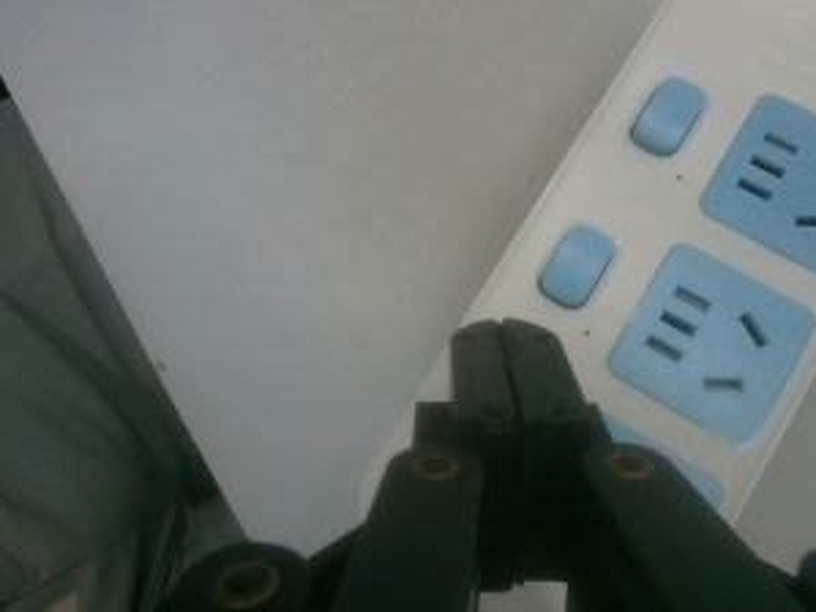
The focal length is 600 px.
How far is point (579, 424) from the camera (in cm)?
7.7
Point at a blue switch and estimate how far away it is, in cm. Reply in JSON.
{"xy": [577, 266], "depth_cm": 13.0}
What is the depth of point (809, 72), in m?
0.14
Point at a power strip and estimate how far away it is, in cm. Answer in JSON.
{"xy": [746, 206], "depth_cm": 13.1}
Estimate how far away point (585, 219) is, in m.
0.13
